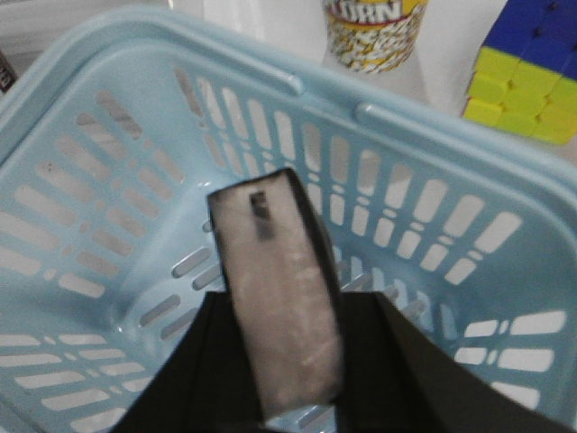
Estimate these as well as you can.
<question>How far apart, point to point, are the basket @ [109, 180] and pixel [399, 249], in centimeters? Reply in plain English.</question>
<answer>The basket @ [109, 180] and pixel [399, 249] sit about 21.5 cm from each other.</answer>
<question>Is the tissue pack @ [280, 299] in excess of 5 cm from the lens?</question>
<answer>yes</answer>
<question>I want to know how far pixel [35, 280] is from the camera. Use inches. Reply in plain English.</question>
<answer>Looking through the camera, pixel [35, 280] is about 11.4 in away.</answer>
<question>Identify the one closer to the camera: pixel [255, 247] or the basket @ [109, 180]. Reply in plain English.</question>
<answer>In the comparison between pixel [255, 247] and the basket @ [109, 180], the closer to the camera is pixel [255, 247].</answer>
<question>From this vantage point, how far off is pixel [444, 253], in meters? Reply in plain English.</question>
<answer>Relative to the camera, pixel [444, 253] sits at a depth of 0.308 m.</answer>
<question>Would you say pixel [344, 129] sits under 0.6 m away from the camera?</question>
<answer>yes</answer>
